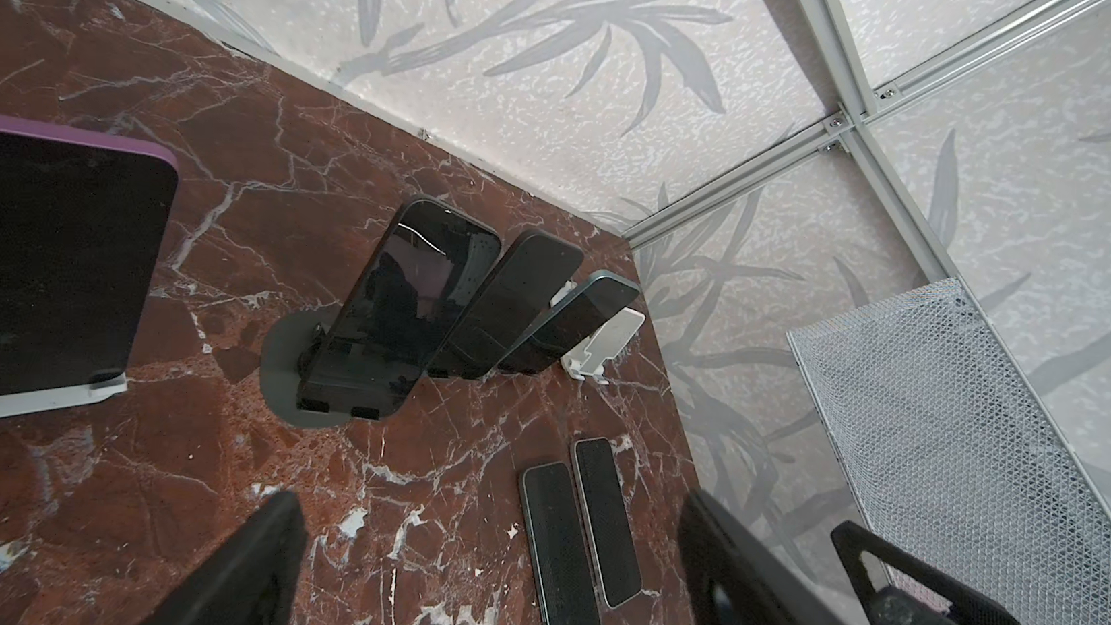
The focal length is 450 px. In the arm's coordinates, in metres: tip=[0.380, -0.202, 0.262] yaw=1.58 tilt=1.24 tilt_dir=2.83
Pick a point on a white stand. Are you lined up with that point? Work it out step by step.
White stand: pixel (87, 393)
Where the gripper would land, going straight down: (163, 586)
Gap right in the image ~ -0.067 m
Gap up in the image ~ 0.077 m
Image right, in the arm's axes = (cos(yaw), sin(yaw)) = (cos(1.58), sin(1.58)) = (-0.009, 1.000)
Image up, in the arm's axes = (-sin(yaw), cos(yaw)) = (-1.000, -0.009)
Move = gap right * image right + gap up * image up = -0.067 * (-0.009, 1.000) + 0.077 * (-1.000, -0.009) = (-0.076, -0.068) m
New position = tip + move = (0.380, -0.202) + (-0.076, -0.068) = (0.304, -0.270) m
Length of the move = sqrt((-0.076)**2 + (-0.068)**2) = 0.102 m
Lined up (within 0.02 m)? 0.102 >= 0.02, so no
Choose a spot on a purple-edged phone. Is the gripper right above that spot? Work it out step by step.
Purple-edged phone: pixel (38, 205)
Where the gripper would land, going straight down: (163, 586)
Gap right in the image ~ -0.108 m
Gap up in the image ~ 0.097 m
Image right, in the arm's axes = (cos(yaw), sin(yaw)) = (cos(1.58), sin(1.58)) = (-0.009, 1.000)
Image up, in the arm's axes = (-sin(yaw), cos(yaw)) = (-1.000, -0.009)
Move = gap right * image right + gap up * image up = -0.108 * (-0.009, 1.000) + 0.097 * (-1.000, -0.009) = (-0.096, -0.109) m
New position = tip + move = (0.380, -0.202) + (-0.096, -0.109) = (0.284, -0.311) m
Length of the move = sqrt((-0.096)**2 + (-0.109)**2) = 0.145 m
Lined up (within 0.02 m)? 0.145 >= 0.02, so no
